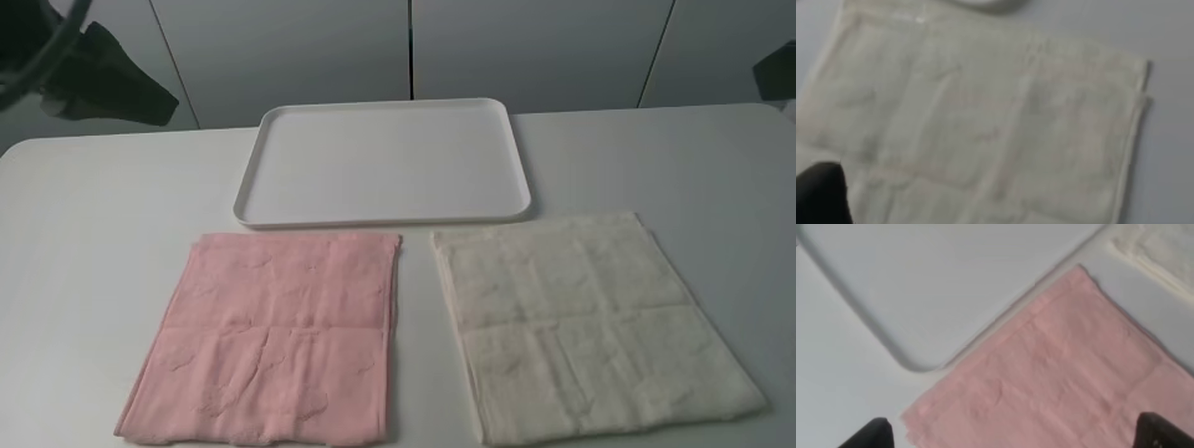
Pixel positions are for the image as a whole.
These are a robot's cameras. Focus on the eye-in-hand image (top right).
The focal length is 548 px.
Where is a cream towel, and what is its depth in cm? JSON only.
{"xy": [979, 135], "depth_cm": 41.0}
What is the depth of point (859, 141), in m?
0.404
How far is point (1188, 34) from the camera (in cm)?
45.1
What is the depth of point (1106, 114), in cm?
42.1
